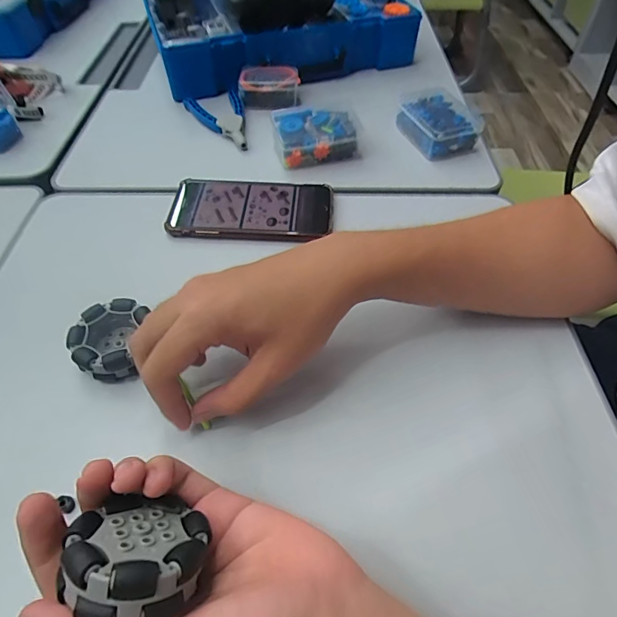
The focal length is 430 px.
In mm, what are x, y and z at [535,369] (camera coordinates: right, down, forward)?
(172, 46, 326)

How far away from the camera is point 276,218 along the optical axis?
413 mm

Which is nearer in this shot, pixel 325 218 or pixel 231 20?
pixel 325 218

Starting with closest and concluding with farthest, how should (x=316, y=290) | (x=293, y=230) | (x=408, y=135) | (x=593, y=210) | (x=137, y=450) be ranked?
1. (x=316, y=290)
2. (x=137, y=450)
3. (x=593, y=210)
4. (x=293, y=230)
5. (x=408, y=135)

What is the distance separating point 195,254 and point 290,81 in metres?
0.28

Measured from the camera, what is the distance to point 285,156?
18.23 inches

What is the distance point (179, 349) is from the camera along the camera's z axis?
9.58 inches

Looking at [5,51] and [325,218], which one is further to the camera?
[5,51]

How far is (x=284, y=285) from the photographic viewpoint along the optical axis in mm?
257

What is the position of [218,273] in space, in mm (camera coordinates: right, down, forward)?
(-57, -22, 272)

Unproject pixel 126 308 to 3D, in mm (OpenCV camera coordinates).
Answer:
(-141, 0, 333)

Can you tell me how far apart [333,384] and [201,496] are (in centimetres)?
12.6

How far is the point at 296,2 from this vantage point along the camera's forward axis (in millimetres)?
579

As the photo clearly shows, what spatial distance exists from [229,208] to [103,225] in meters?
0.12

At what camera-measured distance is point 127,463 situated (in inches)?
8.01

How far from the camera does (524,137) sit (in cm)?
159.6

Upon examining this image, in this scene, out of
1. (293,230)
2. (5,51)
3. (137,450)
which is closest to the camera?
(137,450)

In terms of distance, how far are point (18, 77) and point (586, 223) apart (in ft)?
2.21

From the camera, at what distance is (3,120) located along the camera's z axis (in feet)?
1.64

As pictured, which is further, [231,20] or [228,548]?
[231,20]

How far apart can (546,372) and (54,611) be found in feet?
1.07

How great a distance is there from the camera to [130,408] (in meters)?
0.30

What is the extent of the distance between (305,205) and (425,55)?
1.220 feet
